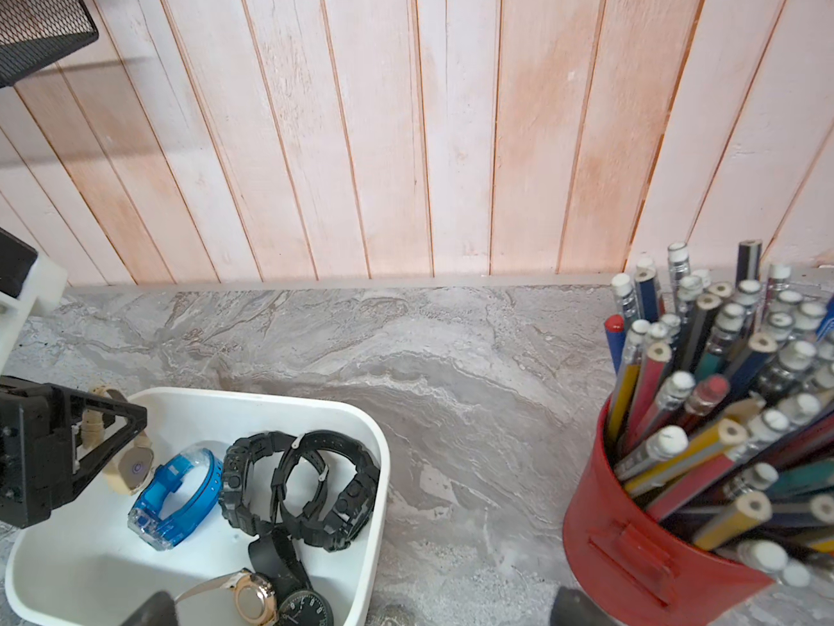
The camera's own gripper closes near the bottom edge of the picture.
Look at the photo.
the blue watch at (x=175, y=499) distance (gripper tips):
31 centimeters
the tan-strapped watch at (x=127, y=467) distance along gripper axis:
21 centimeters
the tan-strapped watch at (x=127, y=467) lateral side relative to the gripper:
left
